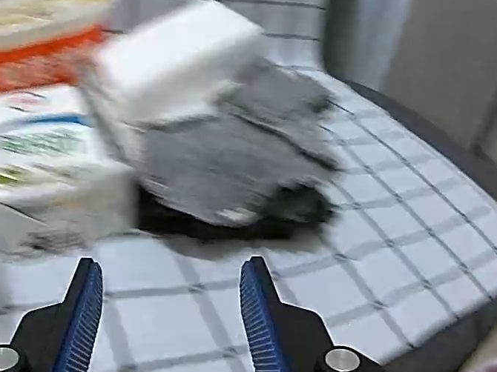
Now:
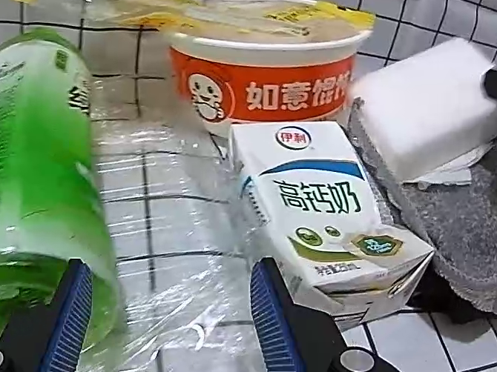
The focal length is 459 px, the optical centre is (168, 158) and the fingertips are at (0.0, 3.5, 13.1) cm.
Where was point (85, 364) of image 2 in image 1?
out of view
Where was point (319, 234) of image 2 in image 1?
[23, 168]
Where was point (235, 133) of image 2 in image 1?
out of view
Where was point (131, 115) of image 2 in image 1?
out of view
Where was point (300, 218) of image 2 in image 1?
[11, 159]
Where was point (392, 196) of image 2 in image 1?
[117, 136]
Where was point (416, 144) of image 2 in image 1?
[142, 89]
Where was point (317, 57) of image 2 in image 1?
[53, 33]
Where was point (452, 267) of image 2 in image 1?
[161, 184]
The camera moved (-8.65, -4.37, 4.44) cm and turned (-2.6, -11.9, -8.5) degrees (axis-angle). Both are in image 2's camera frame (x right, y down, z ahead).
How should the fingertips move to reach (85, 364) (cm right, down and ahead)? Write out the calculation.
Match in image 1: out of view, so can't triangulate
Depth ≈ 16.1 cm
Right of the camera ≈ -3.2 cm
Down from the camera ≈ 7.9 cm
From the fingertips = (right, down, depth) - fingertips = (-3.2, 7.9, 16.1) - (0.0, 3.5, 13.1) = (-3.2, 4.4, 3.0) cm
Between the fingers? no
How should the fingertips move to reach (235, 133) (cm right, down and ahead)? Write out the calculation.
Match in image 1: out of view, so can't triangulate
Depth ≈ 22.7 cm
Right of the camera = (x - centre x) · depth / focal length = (235 - 168) · 22.7 / 459 = 3.3 cm
Down from the camera = (y - centre y) · depth / focal length = (133 - 158) · 22.7 / 459 = -1.2 cm
From the fingertips = (right, down, depth) - fingertips = (3.3, -1.2, 22.7) - (0.0, 3.5, 13.1) = (3.3, -4.7, 9.6) cm
Between the fingers? no
